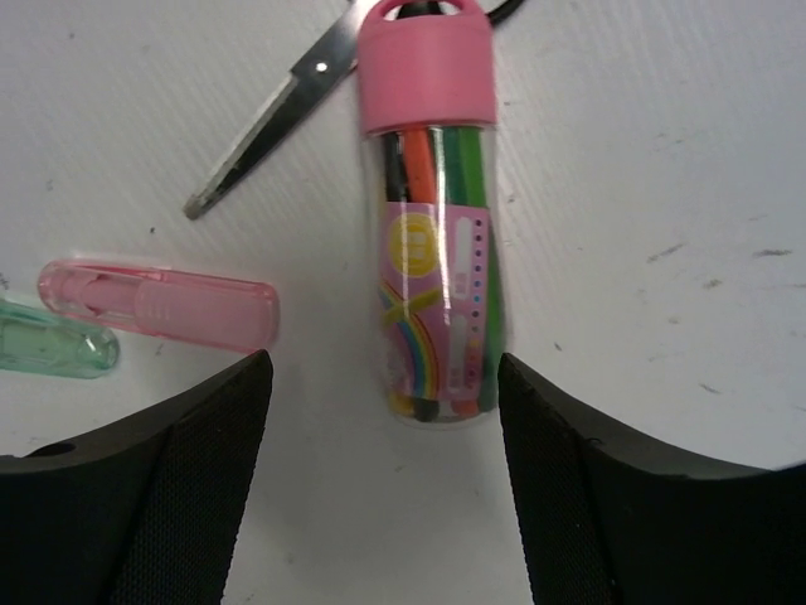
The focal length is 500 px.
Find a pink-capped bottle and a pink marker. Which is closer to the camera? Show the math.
Pink-capped bottle: at (426, 85), depth ≈ 14.0 cm
Pink marker: at (199, 309), depth ≈ 18.2 cm
Comparison: 14.0 < 18.2
Closer to the camera: pink-capped bottle
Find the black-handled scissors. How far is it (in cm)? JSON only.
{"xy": [329, 59], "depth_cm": 16.9}
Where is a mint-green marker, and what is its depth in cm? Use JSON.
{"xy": [40, 340], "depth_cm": 18.3}
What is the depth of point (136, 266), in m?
0.185
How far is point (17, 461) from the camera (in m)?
0.070
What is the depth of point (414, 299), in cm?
15.2
